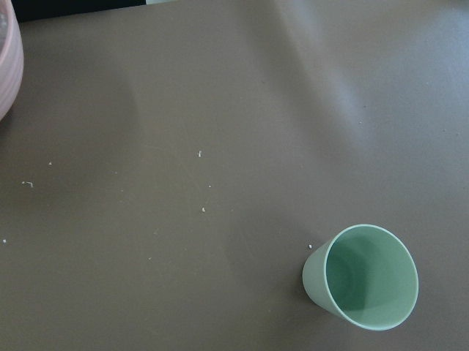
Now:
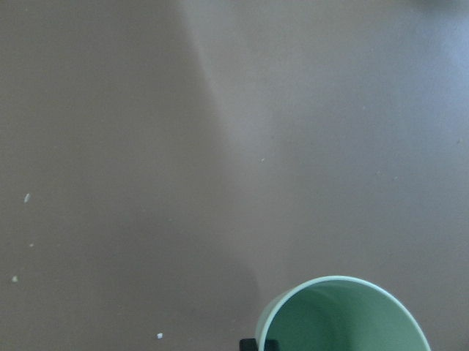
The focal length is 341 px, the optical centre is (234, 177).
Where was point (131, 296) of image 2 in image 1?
[283, 219]
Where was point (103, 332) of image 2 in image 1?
[269, 244]
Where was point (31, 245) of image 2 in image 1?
[210, 186]
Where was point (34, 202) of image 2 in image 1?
[206, 156]
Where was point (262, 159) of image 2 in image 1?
[360, 123]
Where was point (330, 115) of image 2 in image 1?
[404, 90]
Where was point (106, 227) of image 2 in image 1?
[258, 173]
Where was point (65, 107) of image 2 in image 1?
[215, 90]
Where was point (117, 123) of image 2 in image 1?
[253, 100]
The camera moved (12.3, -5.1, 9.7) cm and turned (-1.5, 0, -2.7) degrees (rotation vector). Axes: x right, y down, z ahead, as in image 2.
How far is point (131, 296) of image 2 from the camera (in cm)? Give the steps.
Same point in image 1: (283, 219)
Lens distortion: small
Without the rotation = (283, 219) rotated by (1.5, 0, 2.7) degrees = (281, 212)
Shift in x = 281 - 131 = 150 px
Pixels from centre = 281 - 234 = 47 px
Depth = (focal length × move right - pixels from centre × move ahead) / shift = (341 × 12.3 - 47 × 9.7) / 150 = (4194.3 - 455.9) / 150 = 3738.4 / 150 = 24.9 cm
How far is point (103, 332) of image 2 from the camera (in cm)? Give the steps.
Same point in image 1: (269, 244)
Lens distortion: small
Without the rotation = (269, 244) rotated by (1.5, 0, 2.7) degrees = (266, 236)
Shift in x = 266 - 103 = 163 px
Pixels from centre = 266 - 234 = 32 px
Depth = (focal length × move right - pixels from centre × move ahead) / shift = (341 × 12.3 - 32 × 9.7) / 163 = (4194.3 - 310.4) / 163 = 3883.9 / 163 = 23.8 cm
